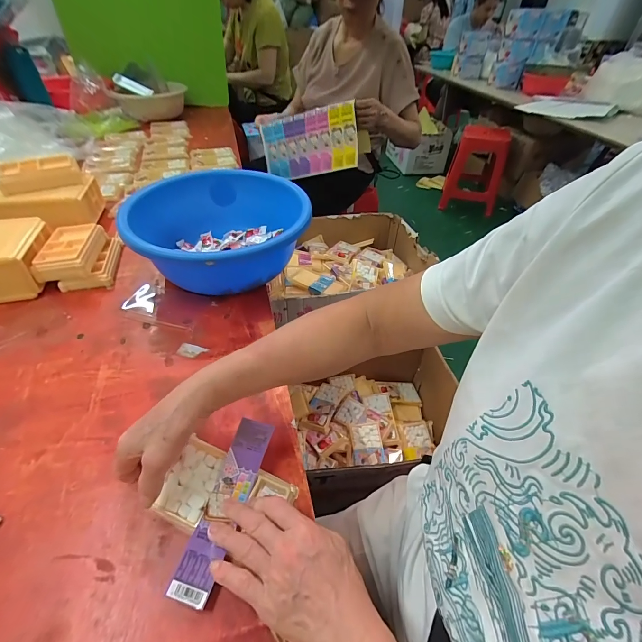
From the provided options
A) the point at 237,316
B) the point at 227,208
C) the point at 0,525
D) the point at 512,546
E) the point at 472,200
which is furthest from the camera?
the point at 472,200

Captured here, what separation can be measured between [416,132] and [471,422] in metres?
1.194

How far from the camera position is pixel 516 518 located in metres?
0.212

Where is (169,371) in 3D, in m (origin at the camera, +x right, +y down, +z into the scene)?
(-0.215, 0.071, 0.475)

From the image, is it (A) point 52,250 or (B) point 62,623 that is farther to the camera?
(A) point 52,250

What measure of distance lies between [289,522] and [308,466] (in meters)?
0.496

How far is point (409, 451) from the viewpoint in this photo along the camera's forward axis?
813mm

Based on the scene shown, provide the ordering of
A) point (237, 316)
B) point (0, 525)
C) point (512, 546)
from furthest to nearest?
point (237, 316)
point (0, 525)
point (512, 546)

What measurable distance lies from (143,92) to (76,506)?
1.408 m

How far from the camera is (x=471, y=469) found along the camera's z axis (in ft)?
0.827

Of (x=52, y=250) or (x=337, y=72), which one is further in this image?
(x=337, y=72)

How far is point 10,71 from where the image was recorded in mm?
1053

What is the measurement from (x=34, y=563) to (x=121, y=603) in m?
0.097

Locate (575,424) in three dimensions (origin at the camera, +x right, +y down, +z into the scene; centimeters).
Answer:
(14.4, 5.9, 19.1)

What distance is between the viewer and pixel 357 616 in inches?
10.14

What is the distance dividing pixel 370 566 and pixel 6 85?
5.244ft

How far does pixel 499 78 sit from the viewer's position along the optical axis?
86.36 inches

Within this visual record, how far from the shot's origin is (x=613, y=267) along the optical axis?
7.48 inches

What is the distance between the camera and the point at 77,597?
298mm

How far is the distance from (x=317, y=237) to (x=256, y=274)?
593mm

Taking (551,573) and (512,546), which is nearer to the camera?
(551,573)

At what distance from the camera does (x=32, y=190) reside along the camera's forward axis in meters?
0.680

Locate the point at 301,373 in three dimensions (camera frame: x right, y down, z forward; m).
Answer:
(-0.020, 0.055, 0.356)
